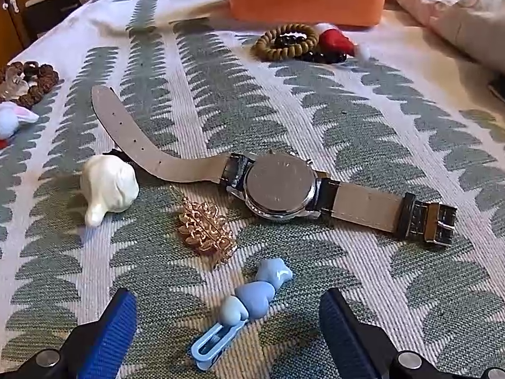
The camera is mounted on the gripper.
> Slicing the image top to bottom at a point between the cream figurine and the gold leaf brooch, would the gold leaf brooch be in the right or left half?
right
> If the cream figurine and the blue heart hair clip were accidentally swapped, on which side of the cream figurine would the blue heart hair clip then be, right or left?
left
